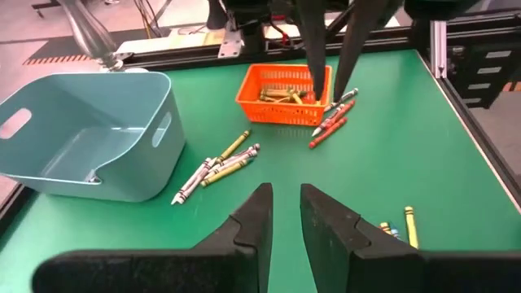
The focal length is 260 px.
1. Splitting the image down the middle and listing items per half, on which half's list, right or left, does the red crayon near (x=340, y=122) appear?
right
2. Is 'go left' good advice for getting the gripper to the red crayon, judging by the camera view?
no
